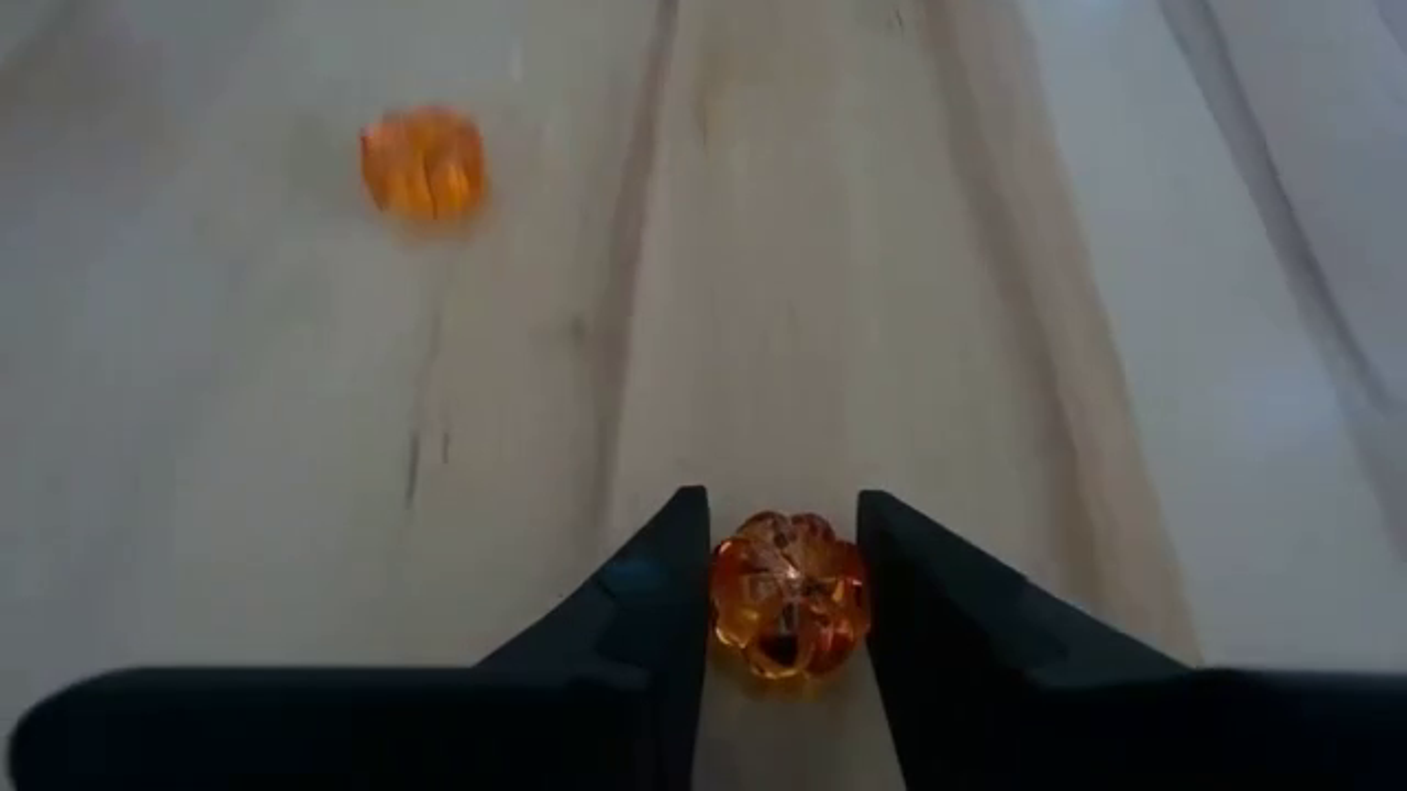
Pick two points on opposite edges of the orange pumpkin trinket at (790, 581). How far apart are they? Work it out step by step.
Real size ~ 2.2 cm
Edges: (790, 515), (790, 682)
Size in the image = 682 - 515 = 167 px
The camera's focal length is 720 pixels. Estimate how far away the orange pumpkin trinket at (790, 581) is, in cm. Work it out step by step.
Distance = focal length * real size / size in the image = 720 * 2.2 / 167 = 9.5 cm
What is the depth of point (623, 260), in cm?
12.4
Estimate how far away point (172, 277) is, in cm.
11.5
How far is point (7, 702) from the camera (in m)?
0.086
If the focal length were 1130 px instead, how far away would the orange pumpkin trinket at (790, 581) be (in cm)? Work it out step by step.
Distance = focal length * real size / size in the image = 1130 * 2.2 / 167 = 14.9 cm
